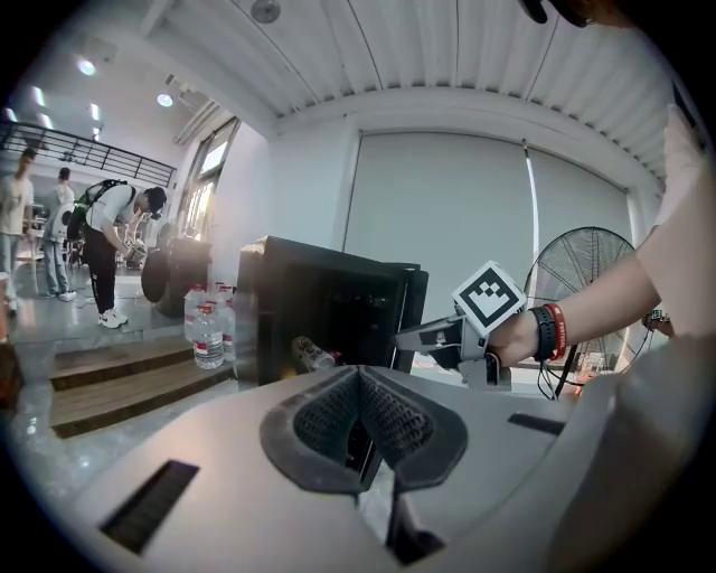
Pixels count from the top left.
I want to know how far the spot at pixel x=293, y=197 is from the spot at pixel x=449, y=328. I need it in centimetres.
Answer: The estimated distance from the spot at pixel x=449, y=328 to the spot at pixel x=293, y=197 is 198.6 cm.
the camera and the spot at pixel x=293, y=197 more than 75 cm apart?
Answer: Yes
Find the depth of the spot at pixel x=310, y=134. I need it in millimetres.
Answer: The camera sees the spot at pixel x=310, y=134 at a depth of 1651 mm.
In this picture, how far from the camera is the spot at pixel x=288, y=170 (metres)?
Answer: The spot at pixel x=288, y=170 sits 1.741 m from the camera.
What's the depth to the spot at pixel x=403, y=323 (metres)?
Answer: The estimated depth of the spot at pixel x=403, y=323 from the camera is 0.484 m.
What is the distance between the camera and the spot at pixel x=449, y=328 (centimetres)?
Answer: The spot at pixel x=449, y=328 sits 21.8 cm from the camera.
